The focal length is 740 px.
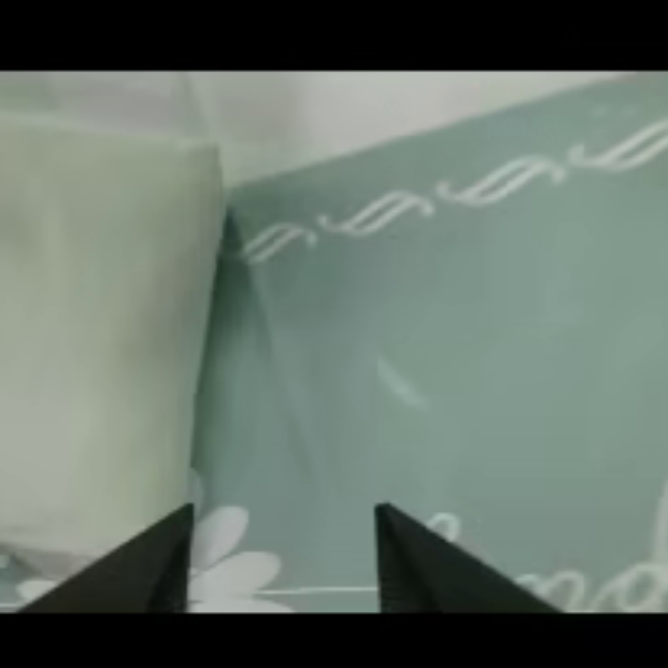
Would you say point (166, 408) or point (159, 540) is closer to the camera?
point (159, 540)

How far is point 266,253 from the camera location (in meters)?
0.23

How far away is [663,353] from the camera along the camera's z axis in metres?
0.20

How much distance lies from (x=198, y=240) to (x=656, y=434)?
14.3 cm

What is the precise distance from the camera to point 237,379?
247 mm

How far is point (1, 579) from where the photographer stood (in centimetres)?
30.5

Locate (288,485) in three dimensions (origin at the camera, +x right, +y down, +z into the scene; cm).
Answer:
(-1.5, 5.2, 24.9)

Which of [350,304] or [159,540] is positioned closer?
[159,540]

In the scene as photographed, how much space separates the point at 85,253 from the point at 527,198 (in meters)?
0.13

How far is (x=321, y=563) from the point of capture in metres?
0.25

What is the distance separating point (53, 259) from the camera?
236 millimetres

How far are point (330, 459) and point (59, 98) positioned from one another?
0.484ft

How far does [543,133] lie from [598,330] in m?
0.05

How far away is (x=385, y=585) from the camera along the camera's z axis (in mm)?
182

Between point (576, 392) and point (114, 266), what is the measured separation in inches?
5.63

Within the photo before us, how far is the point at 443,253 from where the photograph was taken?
21.7 cm

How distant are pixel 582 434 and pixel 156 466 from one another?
0.14 meters

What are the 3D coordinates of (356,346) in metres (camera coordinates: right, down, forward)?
(0.007, 0.004, 0.231)

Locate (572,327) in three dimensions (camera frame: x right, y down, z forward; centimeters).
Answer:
(6.5, -0.2, 21.0)

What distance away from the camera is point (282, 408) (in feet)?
0.80
